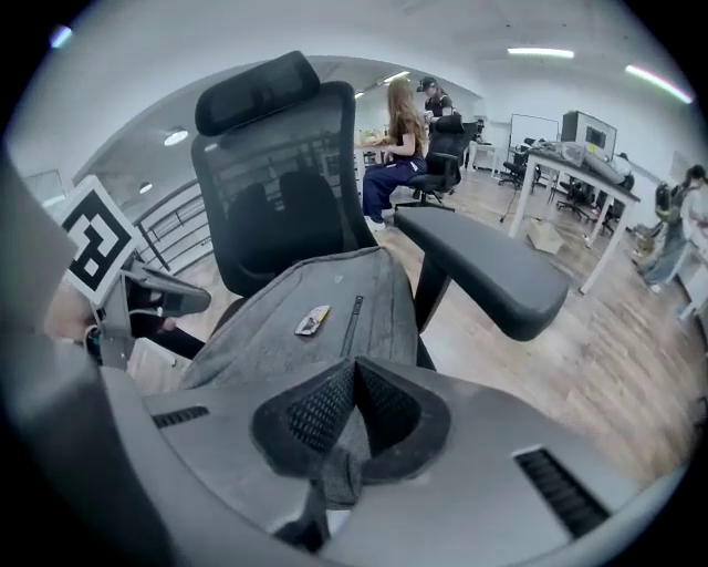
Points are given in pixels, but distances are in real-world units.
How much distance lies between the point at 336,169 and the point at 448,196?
2.45m

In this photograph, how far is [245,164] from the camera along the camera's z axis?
0.34 metres

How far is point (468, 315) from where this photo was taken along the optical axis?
773mm

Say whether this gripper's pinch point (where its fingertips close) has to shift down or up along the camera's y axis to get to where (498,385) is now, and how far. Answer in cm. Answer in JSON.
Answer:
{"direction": "down", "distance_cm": 39.1}

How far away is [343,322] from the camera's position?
0.864 feet

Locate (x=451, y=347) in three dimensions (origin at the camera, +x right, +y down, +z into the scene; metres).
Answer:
(0.431, 0.312, 0.672)

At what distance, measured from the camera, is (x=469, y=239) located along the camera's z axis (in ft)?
0.47

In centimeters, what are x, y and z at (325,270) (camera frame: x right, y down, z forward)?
(-7.7, -2.0, 40.2)

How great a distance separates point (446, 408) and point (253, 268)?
518 mm

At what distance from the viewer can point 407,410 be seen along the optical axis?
6.4 centimetres

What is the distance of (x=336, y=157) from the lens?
1.182 ft

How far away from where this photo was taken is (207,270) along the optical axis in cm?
154.1

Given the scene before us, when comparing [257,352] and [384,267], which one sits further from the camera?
[384,267]

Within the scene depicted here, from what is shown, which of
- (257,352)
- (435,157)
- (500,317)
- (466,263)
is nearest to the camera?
(500,317)

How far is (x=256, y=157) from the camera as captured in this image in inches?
13.44

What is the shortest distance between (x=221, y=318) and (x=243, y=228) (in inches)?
10.17

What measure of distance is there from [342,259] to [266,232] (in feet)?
0.72

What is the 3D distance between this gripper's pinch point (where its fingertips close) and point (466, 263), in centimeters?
11.3

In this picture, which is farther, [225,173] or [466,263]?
[225,173]

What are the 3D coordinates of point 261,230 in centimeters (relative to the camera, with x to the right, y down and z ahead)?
(-25.8, -12.9, 40.5)

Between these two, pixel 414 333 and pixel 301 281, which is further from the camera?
pixel 301 281

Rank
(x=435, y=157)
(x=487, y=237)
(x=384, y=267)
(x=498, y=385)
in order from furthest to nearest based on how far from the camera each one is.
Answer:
(x=435, y=157) > (x=498, y=385) > (x=384, y=267) > (x=487, y=237)

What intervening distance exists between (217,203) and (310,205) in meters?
0.27

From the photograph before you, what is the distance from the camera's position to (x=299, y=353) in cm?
22.8

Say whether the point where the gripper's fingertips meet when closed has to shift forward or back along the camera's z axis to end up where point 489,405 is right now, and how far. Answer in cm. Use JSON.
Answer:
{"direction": "back", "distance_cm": 6.1}

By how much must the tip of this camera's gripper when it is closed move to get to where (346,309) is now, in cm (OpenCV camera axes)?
(-1.1, 0.1, 18.1)

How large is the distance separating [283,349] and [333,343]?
0.08 meters
